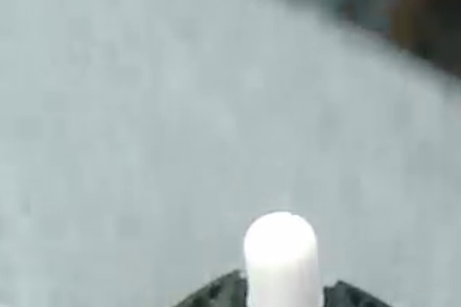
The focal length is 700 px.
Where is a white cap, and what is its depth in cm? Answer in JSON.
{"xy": [281, 239], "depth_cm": 12.5}
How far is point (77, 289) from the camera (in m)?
0.360
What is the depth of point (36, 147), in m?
0.400
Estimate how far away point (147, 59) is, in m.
0.455
